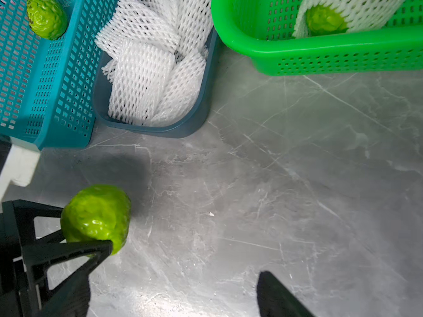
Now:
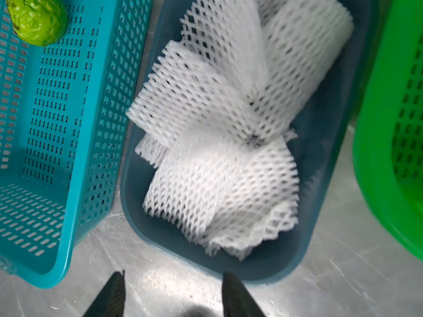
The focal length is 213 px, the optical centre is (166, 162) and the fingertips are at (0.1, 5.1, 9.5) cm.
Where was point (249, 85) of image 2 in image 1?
[171, 16]
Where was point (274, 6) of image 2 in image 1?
out of view
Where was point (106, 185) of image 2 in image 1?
[86, 117]
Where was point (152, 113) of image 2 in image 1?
[111, 40]
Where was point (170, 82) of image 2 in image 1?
[122, 20]
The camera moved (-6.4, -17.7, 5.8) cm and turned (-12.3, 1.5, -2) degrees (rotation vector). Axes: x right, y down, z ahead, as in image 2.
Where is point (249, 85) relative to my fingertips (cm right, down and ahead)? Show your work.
In image 1: (171, 16)
Lens distortion: small
Without the rotation = (171, 16) rotated by (12.3, -1.5, 2) degrees = (173, -64)
Parallax in y = -64 - 85 = -149 px
Pixels from centre = -64 - 162 = -226 px
Depth = (focal length * move down - pixels from centre * move ahead) / parallax = (213 * (-17.7) - (-226) * 5.8) / (-149) = (-3770.1 - (-1310.8)) / (-149) = -2459.3 / (-149) = 16.5 cm
Right of the camera ~ 6.4 cm
Down from the camera ~ -5.6 cm
Offset = (right, down, depth) - fingertips = (6.4, -5.6, 16.5) - (0.1, 5.1, 9.5) = (6.3, -10.7, 7.0) cm
Would closing now pinch that exact spot? no
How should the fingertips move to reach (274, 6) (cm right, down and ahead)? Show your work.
In image 1: out of view, so can't triangulate
Depth by eye ~ 16.0 cm
Right of the camera ~ 8.0 cm
Down from the camera ~ -10.9 cm
Offset = (right, down, depth) - fingertips = (8.0, -10.9, 16.0) - (0.1, 5.1, 9.5) = (7.9, -16.0, 6.5) cm
Would closing now pinch that exact spot? no
